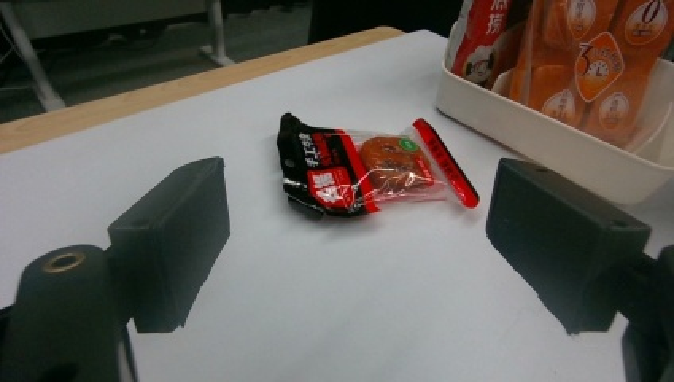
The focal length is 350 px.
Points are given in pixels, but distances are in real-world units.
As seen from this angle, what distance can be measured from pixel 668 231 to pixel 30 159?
526 millimetres

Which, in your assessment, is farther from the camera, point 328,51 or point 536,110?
point 328,51

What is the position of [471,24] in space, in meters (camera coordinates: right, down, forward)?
(0.126, -0.157, 0.322)

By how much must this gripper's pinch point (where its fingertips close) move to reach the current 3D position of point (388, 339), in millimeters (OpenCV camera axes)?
(25, 90, 92)

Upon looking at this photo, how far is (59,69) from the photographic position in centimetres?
153.4

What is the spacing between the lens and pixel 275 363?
0.597ft

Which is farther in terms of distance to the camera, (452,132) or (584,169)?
(452,132)

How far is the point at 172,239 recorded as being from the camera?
2.72 inches

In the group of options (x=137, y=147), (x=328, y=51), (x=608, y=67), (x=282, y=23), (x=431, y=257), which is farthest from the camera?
(x=282, y=23)

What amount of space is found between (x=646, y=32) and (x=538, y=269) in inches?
14.41

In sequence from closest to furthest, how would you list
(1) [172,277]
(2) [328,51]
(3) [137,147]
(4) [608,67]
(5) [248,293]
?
(1) [172,277] < (5) [248,293] < (3) [137,147] < (4) [608,67] < (2) [328,51]

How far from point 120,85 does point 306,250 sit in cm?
166.3

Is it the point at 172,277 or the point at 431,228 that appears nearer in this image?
the point at 172,277

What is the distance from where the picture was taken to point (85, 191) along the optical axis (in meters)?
0.247

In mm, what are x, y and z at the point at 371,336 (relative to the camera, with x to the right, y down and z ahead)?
(20, 84, 199)

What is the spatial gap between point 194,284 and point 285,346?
128 millimetres

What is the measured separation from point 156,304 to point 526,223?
83 millimetres

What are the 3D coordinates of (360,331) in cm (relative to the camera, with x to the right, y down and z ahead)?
(1.3, 8.1, 20.0)

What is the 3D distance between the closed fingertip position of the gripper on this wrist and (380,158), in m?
0.182

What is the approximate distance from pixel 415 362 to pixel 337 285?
63 millimetres

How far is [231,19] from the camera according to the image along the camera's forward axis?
7.123 feet

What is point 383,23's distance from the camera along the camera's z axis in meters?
1.304

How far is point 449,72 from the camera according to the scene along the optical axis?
35.2 cm

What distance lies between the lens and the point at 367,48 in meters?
0.500

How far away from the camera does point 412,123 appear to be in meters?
0.370

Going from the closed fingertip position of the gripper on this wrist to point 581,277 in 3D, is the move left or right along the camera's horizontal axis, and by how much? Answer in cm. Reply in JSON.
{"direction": "right", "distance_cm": 4.4}

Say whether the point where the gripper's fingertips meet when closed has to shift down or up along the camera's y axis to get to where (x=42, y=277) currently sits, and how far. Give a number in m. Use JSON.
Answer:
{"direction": "down", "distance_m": 0.019}
